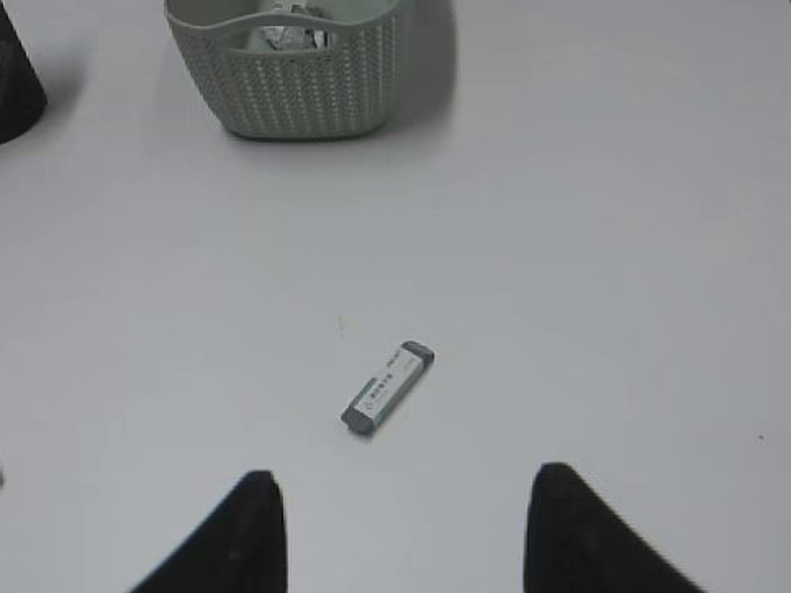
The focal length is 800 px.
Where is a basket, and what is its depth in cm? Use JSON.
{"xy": [334, 90], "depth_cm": 49.3}
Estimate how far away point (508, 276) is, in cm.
46.0
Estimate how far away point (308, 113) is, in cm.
51.0
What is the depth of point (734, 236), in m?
0.471
